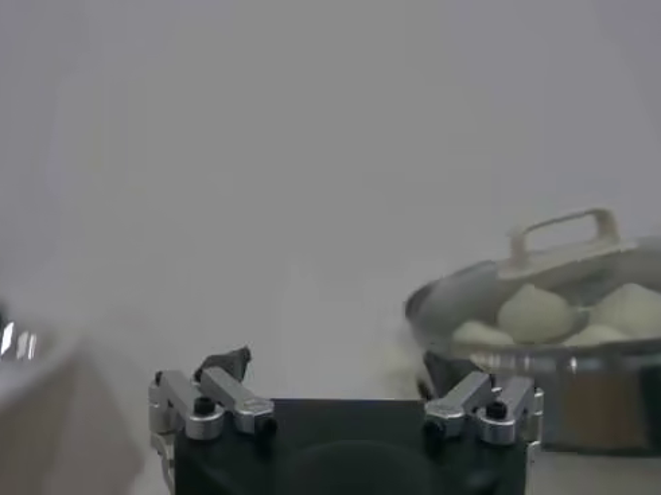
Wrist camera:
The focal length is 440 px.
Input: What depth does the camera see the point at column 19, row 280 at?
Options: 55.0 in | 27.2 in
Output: 27.2 in
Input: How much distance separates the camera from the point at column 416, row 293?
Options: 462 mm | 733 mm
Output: 462 mm
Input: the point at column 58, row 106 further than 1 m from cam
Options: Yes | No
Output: No
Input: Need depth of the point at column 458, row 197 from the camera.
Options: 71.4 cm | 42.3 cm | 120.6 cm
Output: 71.4 cm
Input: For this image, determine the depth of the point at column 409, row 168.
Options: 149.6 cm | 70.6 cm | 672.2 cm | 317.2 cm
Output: 70.6 cm
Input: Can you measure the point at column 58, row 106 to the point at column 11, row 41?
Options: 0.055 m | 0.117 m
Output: 0.117 m
